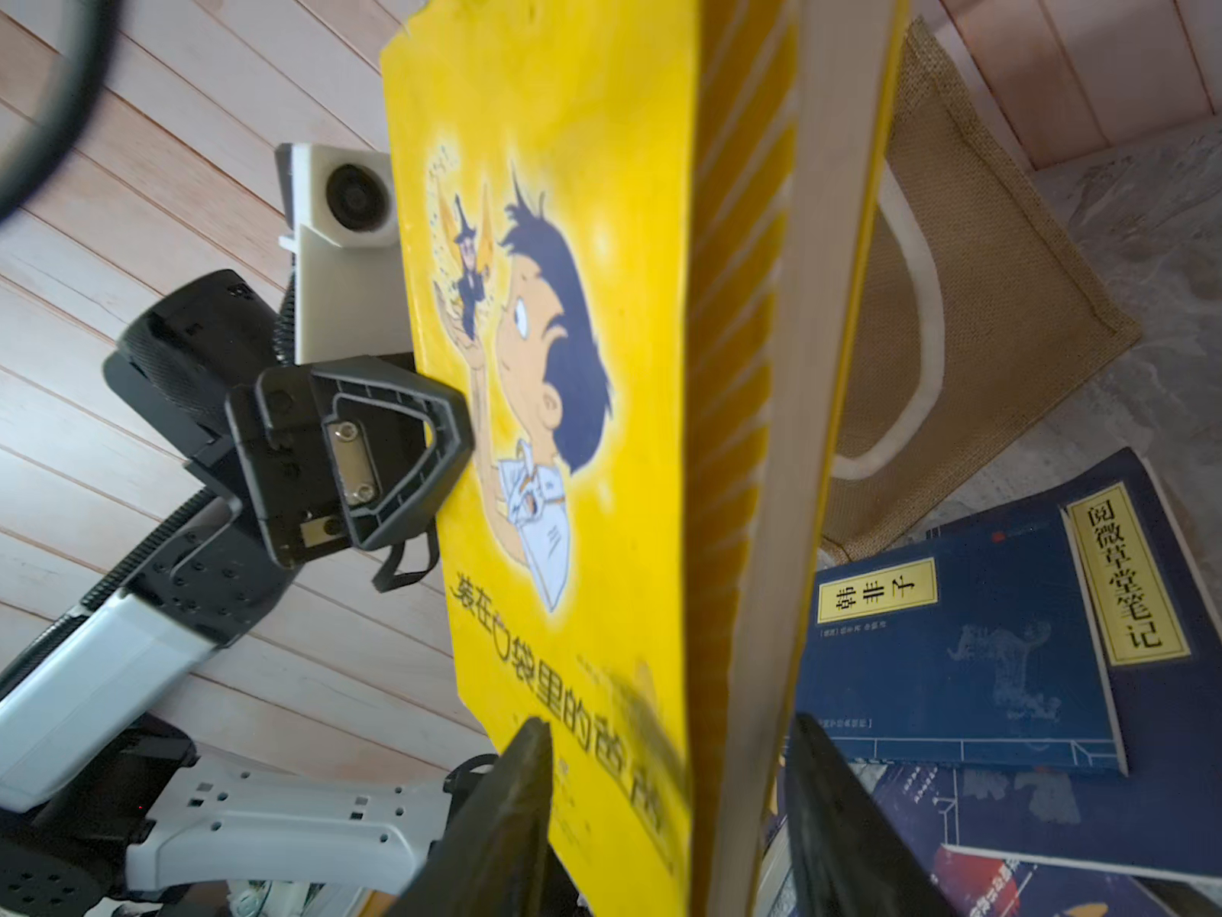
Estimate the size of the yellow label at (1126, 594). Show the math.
Physical size ≈ 8.8 cm
Endpoints: (1090, 497), (1151, 661)
Size in the image = sqrt((1151 - 1090)^2 + (661 - 497)^2) = 175 px
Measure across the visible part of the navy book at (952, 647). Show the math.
Physical size ≈ 12.7 cm
Endpoints: (943, 536), (963, 763)
Size in the image = sqrt((963 - 943)^2 + (763 - 536)^2) = 228 px
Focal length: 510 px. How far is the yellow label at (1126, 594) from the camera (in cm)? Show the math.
Depth = focal length * physical size / size in the image = 510 * 8.8 / 175 = 25.6 cm
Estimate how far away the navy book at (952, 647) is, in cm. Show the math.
Depth = focal length * physical size / size in the image = 510 * 12.7 / 228 = 28.4 cm
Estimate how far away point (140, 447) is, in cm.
56.7
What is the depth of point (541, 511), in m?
0.125
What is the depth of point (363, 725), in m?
0.703
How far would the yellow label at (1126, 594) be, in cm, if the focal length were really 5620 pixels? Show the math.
Depth = focal length * physical size / size in the image = 5620 * 8.8 / 175 = 282.6 cm
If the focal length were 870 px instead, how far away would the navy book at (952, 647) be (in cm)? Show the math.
Depth = focal length * physical size / size in the image = 870 * 12.7 / 228 = 48.5 cm
